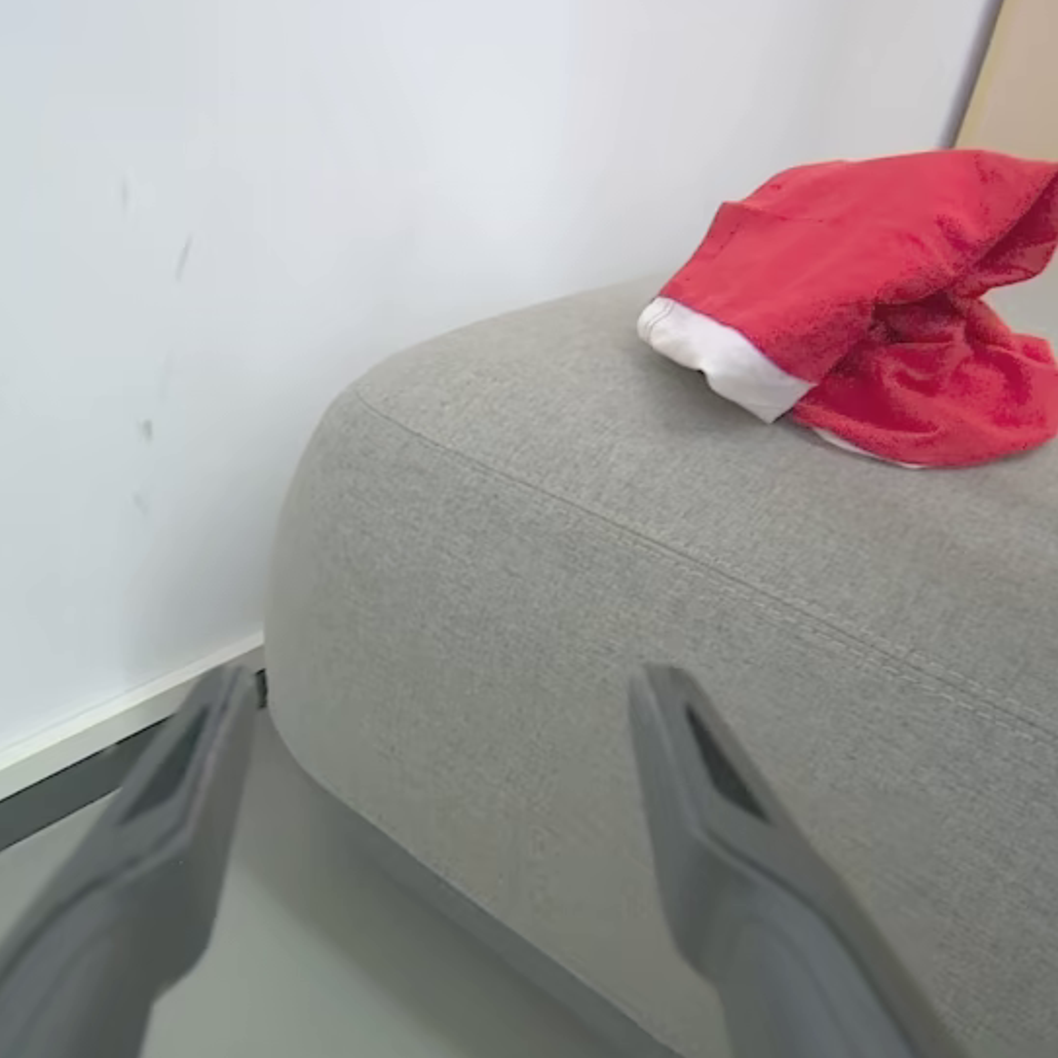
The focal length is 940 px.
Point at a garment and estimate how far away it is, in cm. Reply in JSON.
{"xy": [819, 306], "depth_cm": 36.8}
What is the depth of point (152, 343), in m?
0.527
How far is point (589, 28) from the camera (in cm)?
66.9
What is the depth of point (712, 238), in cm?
44.6
